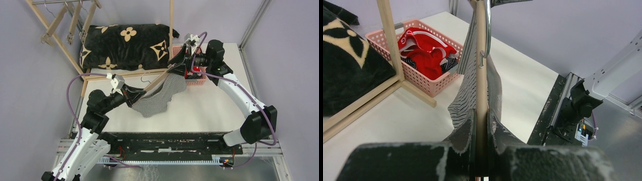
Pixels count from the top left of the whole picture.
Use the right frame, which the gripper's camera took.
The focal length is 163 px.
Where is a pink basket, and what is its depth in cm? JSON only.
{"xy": [430, 84], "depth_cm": 45.3}
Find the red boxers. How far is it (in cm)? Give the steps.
Position in the image: (424, 49)
Edges: (401, 35), (443, 64)
Size in pixels = sqrt((443 - 401)**2 + (64 - 35)**2) = 51 px
Physical size ~ 15.5 cm
Depth = focal length * physical size / size in pixels = 163 * 15.5 / 51 = 49.5 cm
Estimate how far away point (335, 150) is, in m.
0.355
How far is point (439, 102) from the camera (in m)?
0.504
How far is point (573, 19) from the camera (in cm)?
67.5
